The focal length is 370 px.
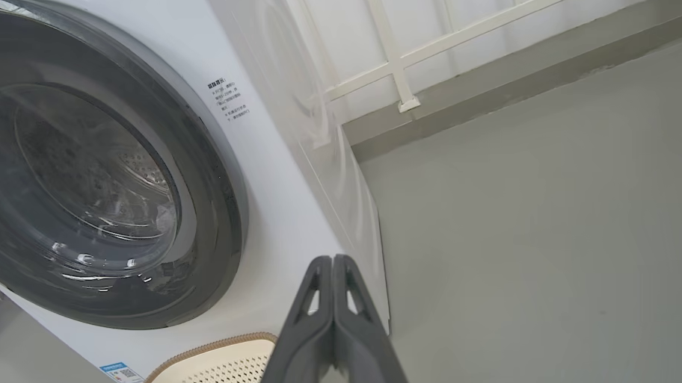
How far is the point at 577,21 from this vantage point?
3.985 ft

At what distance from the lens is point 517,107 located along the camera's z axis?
3.728 ft

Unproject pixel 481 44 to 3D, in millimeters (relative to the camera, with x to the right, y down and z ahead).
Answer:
(463, -487, 1258)

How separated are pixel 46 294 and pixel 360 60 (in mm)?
1041

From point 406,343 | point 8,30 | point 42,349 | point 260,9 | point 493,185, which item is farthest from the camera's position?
point 42,349

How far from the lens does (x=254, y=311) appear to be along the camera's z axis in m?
0.578

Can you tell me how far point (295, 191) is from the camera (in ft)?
1.510

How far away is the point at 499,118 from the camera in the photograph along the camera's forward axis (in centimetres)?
112.5

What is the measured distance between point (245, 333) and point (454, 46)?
1.118 metres

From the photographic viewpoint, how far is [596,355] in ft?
1.548

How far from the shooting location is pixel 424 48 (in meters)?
1.169

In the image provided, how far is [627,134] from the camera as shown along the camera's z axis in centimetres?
81.3

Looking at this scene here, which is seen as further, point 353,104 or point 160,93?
point 353,104

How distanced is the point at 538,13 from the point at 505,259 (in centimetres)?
93.5

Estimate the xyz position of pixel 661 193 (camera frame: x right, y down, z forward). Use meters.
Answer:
(0.550, 0.004, 0.646)

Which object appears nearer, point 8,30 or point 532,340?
point 8,30

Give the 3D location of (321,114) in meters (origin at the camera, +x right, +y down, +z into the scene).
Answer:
(-0.035, -0.134, 0.650)

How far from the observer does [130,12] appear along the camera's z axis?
1.173 feet

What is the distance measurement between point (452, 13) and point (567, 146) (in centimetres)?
55.6

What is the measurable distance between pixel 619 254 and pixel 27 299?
0.933 meters

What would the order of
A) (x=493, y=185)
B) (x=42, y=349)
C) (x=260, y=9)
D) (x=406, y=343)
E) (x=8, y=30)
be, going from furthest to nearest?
(x=42, y=349) > (x=493, y=185) > (x=406, y=343) > (x=260, y=9) > (x=8, y=30)

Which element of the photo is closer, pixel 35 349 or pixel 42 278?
pixel 42 278

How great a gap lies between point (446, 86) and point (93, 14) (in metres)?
1.131
